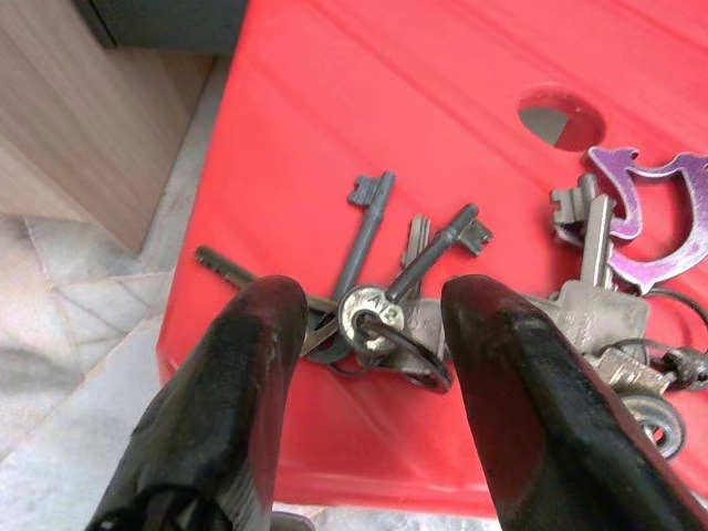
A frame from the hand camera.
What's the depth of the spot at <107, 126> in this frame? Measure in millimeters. 526 mm
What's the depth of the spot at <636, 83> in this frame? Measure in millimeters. 156 mm
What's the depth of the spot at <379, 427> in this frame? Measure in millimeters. 113 mm
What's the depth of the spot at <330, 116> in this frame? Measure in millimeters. 152 mm
